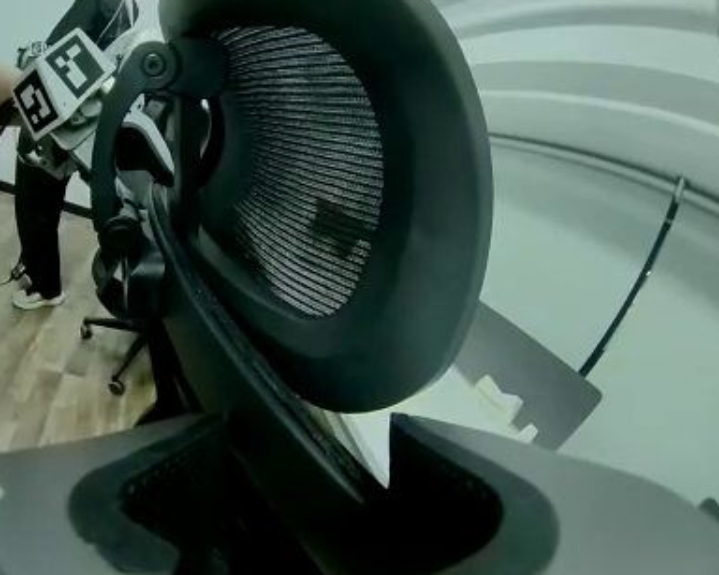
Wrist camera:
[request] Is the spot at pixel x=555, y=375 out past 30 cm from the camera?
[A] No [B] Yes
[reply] [B]
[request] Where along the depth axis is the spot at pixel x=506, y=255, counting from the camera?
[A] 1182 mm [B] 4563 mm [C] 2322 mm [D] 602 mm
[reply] [A]
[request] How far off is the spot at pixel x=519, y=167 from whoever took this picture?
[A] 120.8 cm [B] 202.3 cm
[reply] [A]
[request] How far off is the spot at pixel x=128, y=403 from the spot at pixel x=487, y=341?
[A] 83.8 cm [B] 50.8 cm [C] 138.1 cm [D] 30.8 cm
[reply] [C]
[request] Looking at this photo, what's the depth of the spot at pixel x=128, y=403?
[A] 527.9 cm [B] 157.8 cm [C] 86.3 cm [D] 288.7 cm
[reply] [C]
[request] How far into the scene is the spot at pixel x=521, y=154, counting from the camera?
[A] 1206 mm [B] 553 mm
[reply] [A]
